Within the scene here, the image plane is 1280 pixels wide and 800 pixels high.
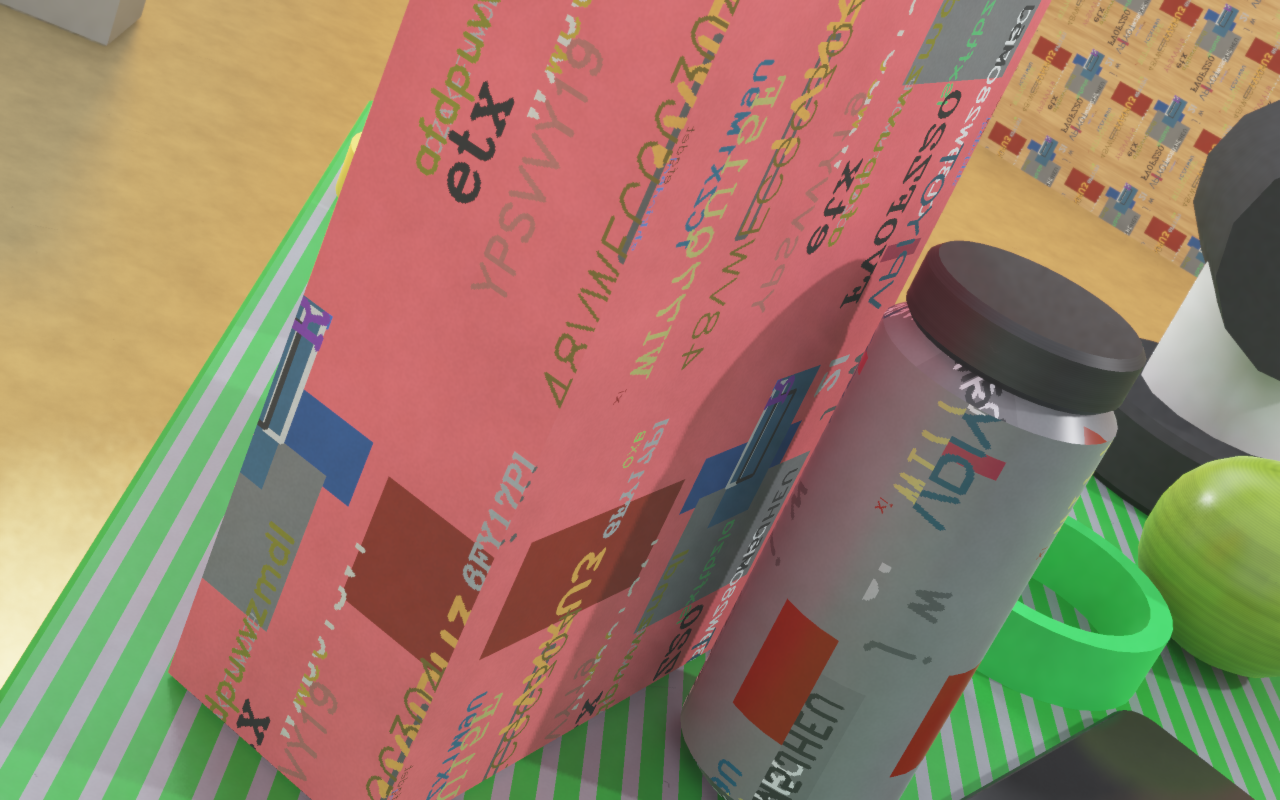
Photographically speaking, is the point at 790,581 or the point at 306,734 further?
the point at 790,581

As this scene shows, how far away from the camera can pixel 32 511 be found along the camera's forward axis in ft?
5.058

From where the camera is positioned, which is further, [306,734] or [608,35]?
[306,734]

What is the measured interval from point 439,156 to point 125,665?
147 millimetres

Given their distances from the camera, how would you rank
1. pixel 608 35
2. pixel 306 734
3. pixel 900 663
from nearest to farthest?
1. pixel 608 35
2. pixel 306 734
3. pixel 900 663

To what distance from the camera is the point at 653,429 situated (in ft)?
1.297

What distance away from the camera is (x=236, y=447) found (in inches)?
20.39

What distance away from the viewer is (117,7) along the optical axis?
2.452m

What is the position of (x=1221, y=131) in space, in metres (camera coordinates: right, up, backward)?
(1.146, 0.529, -3.647)

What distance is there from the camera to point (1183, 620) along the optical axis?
624 millimetres

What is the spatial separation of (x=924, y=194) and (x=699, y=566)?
110 mm

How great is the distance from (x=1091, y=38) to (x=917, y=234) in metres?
3.492

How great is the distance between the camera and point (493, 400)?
360 millimetres

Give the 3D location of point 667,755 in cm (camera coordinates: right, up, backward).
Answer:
(0.7, -9.1, -47.3)

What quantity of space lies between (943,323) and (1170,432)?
353 millimetres

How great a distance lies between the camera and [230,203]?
221.2cm

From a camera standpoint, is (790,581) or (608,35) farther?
(790,581)

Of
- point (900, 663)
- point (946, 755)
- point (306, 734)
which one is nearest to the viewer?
point (306, 734)

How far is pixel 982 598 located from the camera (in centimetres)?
42.9

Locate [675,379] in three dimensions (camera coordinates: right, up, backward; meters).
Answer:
(0.007, 0.004, -0.390)

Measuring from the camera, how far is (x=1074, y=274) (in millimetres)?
3383

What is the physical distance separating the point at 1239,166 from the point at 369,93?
2.121 metres
